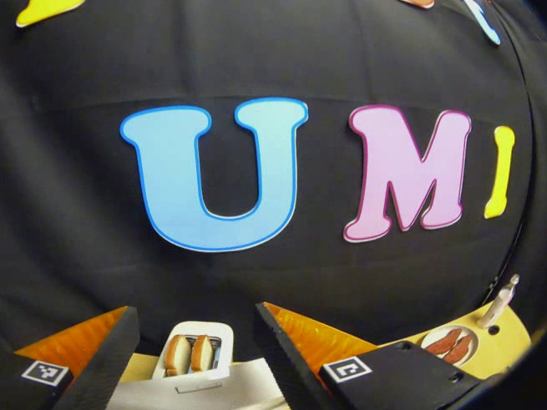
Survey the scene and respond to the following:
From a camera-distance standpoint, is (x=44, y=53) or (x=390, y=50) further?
(x=390, y=50)

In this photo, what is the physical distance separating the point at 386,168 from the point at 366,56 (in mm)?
253

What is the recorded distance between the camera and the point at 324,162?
0.483 metres

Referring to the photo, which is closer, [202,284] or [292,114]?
[292,114]

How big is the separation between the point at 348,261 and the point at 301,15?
22.29 inches

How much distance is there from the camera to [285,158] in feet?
1.532

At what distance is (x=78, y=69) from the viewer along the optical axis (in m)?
0.332

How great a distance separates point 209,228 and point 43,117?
1.362 ft

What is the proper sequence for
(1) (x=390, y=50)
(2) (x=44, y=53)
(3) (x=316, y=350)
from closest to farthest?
(3) (x=316, y=350), (2) (x=44, y=53), (1) (x=390, y=50)

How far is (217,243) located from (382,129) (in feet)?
1.333

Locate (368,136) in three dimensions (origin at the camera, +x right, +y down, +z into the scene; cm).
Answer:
(19.1, -14.0, 47.9)

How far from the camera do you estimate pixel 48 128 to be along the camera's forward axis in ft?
1.148

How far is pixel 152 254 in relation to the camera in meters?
0.475

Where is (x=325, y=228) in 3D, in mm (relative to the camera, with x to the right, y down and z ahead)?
(104, 52, 520)

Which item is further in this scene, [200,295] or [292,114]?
[200,295]

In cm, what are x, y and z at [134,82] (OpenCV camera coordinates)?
(-22.8, -24.6, 37.2)

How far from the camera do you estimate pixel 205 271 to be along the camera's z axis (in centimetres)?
50.2

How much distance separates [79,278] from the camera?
43.7 cm

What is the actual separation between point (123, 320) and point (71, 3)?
64.1cm

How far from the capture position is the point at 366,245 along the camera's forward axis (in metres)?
0.546

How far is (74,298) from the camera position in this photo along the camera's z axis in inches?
17.55

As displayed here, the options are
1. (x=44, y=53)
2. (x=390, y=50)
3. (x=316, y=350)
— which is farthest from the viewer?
(x=390, y=50)

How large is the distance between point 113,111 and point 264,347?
0.465 m
